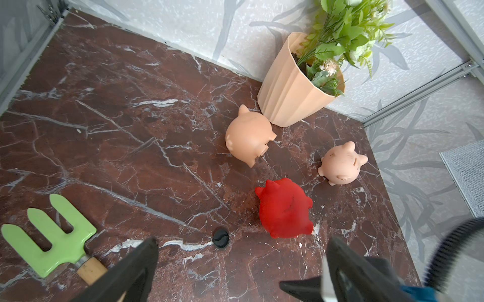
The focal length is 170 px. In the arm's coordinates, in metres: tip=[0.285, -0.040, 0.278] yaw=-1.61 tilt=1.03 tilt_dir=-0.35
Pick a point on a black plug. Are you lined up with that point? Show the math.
Black plug: pixel (220, 237)
Going straight down, the gripper lands at: (173, 246)
Error right in the picture ≈ 0.088 m
Error up in the picture ≈ 0.015 m
Picture right, in the arm's axes = (cos(yaw), sin(yaw)) = (cos(-1.61), sin(-1.61)) = (-0.039, -0.999)
Picture up, in the arm's axes = (-sin(yaw), cos(yaw)) = (0.999, -0.039)
Move = error right × picture right + error up × picture up = 0.088 × (-0.039, -0.999) + 0.015 × (0.999, -0.039) = (0.012, -0.088) m
New position = tip + move = (0.285, -0.040) + (0.012, -0.088) = (0.297, -0.128) m
Distance to move = √(0.012² + (-0.088)²) = 0.089 m
Lined up (within 0.02 m)? 0.089 ≥ 0.02, so no
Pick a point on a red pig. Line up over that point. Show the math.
Red pig: pixel (284, 209)
Going straight down, the gripper lands at: (173, 246)
Error right in the picture ≈ 0.184 m
Error up in the picture ≈ 0.059 m
Picture right, in the arm's axes = (cos(yaw), sin(yaw)) = (cos(-1.61), sin(-1.61)) = (-0.039, -0.999)
Picture up, in the arm's axes = (-sin(yaw), cos(yaw)) = (0.999, -0.039)
Move = error right × picture right + error up × picture up = 0.184 × (-0.039, -0.999) + 0.059 × (0.999, -0.039) = (0.052, -0.186) m
New position = tip + move = (0.285, -0.040) + (0.052, -0.186) = (0.337, -0.226) m
Distance to move = √(0.052² + (-0.186)²) = 0.193 m
Already lined up (within 0.02 m)? 0.193 ≥ 0.02, so no
